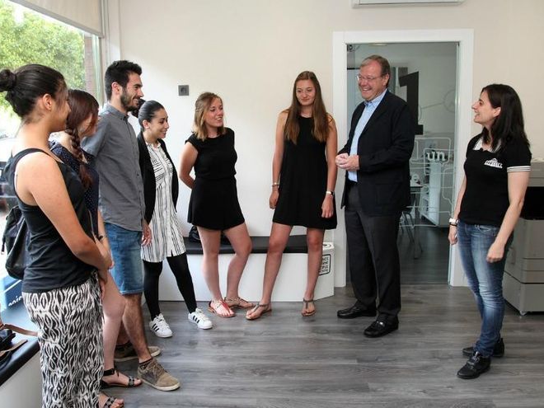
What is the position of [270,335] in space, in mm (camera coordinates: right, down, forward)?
(-10, 877, 3331)

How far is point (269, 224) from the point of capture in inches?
171

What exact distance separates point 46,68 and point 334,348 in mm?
2335

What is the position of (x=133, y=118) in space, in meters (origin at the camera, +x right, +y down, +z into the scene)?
(-1.18, -0.73, 4.19)

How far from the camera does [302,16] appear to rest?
4090 millimetres

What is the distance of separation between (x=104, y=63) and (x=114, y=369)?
248cm

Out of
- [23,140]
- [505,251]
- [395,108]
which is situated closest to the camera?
[23,140]

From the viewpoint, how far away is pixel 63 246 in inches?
65.4

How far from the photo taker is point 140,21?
4.10m

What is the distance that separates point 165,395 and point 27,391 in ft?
2.39

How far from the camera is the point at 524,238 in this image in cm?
362

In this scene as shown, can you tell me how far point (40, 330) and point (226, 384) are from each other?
1.28 m

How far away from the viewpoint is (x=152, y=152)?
3011 millimetres

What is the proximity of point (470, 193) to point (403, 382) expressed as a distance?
108 centimetres

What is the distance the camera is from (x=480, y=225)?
267 cm

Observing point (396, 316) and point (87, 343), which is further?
point (396, 316)

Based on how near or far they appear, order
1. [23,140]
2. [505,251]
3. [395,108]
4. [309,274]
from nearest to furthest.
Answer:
[23,140] → [505,251] → [395,108] → [309,274]

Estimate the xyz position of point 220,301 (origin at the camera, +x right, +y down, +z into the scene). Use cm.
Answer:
(-39, 73, 371)

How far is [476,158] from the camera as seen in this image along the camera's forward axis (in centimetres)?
268

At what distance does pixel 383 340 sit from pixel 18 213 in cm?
235

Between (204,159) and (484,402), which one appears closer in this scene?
(484,402)

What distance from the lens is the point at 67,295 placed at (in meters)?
1.68

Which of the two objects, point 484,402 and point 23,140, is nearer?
point 23,140
